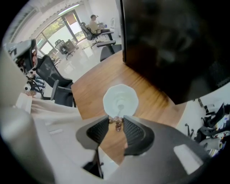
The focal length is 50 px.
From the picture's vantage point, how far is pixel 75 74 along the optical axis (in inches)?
62.46

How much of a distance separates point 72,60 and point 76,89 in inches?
110.52

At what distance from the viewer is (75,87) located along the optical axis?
12.38 inches

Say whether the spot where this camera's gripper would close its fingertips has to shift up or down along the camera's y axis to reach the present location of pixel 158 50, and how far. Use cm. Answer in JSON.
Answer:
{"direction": "up", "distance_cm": 17.1}

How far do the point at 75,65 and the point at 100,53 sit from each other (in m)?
1.086

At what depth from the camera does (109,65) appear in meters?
0.333

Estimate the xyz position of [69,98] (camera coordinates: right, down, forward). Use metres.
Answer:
(-0.681, 0.119, 0.641)

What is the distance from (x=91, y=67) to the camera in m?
1.550

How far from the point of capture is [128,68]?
0.303 metres

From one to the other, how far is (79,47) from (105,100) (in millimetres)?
4207

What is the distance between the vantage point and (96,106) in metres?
0.249

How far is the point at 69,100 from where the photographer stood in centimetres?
63.2

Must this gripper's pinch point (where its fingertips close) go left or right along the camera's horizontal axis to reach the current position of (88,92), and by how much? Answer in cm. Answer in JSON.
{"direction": "left", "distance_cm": 14.6}

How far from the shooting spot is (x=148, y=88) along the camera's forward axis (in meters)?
0.242

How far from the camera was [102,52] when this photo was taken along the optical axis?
925mm

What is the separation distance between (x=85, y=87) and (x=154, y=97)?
1.236ft

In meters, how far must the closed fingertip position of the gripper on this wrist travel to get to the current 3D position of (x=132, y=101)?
0.079

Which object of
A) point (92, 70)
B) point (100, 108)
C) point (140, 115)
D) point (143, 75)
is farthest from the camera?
point (92, 70)

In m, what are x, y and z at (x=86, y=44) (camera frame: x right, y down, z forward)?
(-1.726, -2.639, 2.345)

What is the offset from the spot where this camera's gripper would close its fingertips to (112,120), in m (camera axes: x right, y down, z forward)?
(0.001, 0.016, 0.005)

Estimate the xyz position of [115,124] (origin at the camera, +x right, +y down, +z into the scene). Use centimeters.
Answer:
(-0.3, 14.7, 20.8)

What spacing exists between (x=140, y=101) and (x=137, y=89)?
6.0 centimetres

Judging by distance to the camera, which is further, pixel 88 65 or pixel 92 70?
pixel 88 65

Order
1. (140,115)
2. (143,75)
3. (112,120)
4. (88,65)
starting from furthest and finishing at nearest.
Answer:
(88,65) > (143,75) > (140,115) > (112,120)

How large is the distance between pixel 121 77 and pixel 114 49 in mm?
837

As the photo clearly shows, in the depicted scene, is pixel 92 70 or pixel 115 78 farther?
pixel 92 70

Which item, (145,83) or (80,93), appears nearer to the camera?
(145,83)
